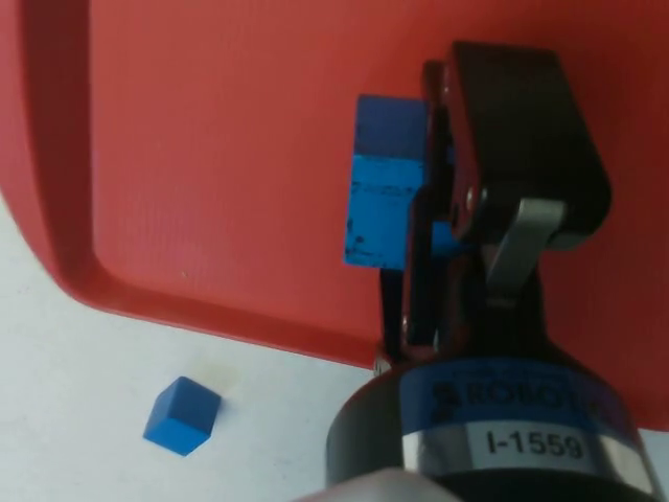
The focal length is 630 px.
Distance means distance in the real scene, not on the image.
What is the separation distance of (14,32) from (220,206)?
0.354 feet

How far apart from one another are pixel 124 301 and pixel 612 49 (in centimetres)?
24.7

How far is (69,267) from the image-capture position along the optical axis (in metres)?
0.307

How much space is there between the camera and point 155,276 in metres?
0.324

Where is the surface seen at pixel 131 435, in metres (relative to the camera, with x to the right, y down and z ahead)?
(-0.133, 0.112, 0.414)

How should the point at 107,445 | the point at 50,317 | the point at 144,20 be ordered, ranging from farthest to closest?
the point at 107,445 → the point at 50,317 → the point at 144,20

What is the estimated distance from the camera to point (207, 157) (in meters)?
0.278

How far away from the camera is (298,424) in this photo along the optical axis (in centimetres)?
39.5

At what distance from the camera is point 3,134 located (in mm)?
249

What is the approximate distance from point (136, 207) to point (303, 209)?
0.257 ft

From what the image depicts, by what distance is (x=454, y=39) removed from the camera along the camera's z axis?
238 mm

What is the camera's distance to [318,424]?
393mm

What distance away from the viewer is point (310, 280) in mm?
319

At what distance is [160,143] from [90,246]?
0.072 meters

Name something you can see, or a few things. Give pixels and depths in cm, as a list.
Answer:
- tray [210, 157]: 27.8 cm
- small blue block [183, 415]: 35.8 cm
- large blue block [387, 192]: 20.1 cm

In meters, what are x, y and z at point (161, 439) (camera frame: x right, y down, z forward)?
(-0.100, 0.101, 0.365)

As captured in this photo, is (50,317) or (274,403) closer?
(50,317)

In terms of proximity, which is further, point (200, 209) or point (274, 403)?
point (274, 403)
